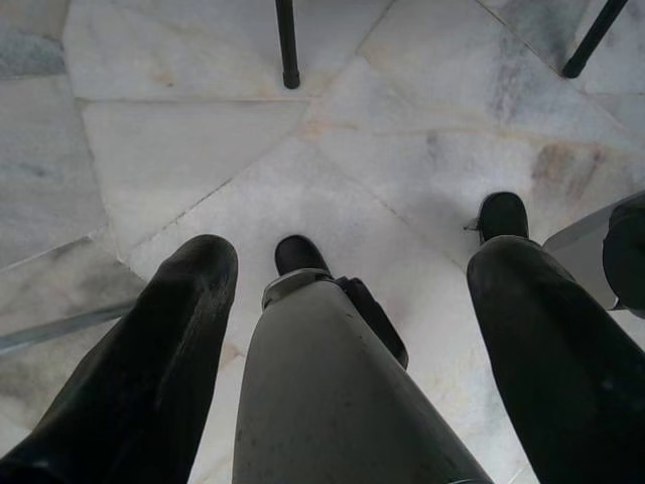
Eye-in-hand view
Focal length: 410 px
The estimated depth of the spot at x=352, y=232 from the camera is 60 centimeters.
The range from the camera to the spot at x=606, y=179 is 60 centimeters.
Looking through the camera, the spot at x=55, y=220 is about 58 centimeters away.
From the viewpoint of this photo, the spot at x=277, y=199 is 59 centimeters away.
Measured from the camera, the spot at x=16, y=281 is 59 centimeters away.
